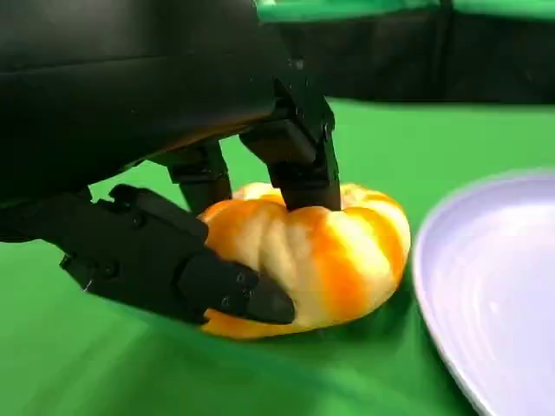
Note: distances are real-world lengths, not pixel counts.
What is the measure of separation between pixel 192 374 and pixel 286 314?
47 millimetres

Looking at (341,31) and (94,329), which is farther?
(341,31)

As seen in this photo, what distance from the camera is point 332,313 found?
0.403ft

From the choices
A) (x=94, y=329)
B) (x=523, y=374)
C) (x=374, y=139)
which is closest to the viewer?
(x=523, y=374)

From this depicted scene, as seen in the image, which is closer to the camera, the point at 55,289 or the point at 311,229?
the point at 311,229

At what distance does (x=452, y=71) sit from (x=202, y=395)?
2.362 feet

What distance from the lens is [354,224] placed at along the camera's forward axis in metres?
0.127

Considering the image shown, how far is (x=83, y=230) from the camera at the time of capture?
77mm

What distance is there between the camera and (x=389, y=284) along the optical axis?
129 millimetres

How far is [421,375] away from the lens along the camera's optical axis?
0.402ft

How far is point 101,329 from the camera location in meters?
0.155

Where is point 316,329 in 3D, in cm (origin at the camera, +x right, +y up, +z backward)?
(1.4, -5.1, -14.3)

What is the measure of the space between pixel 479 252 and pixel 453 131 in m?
0.204

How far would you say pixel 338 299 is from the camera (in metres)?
0.120

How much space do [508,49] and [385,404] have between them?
0.701 metres

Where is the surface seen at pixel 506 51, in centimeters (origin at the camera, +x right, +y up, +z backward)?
(39.9, 28.3, -60.1)

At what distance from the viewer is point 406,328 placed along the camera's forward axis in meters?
0.140

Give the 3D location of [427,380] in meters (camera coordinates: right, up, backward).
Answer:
(0.052, -0.061, -0.121)

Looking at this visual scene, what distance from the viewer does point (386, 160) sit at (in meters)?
0.285

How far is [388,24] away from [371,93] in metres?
0.135

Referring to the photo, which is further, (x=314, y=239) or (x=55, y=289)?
(x=55, y=289)

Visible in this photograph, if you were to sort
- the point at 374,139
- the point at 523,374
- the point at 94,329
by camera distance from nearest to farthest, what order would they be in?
1. the point at 523,374
2. the point at 94,329
3. the point at 374,139
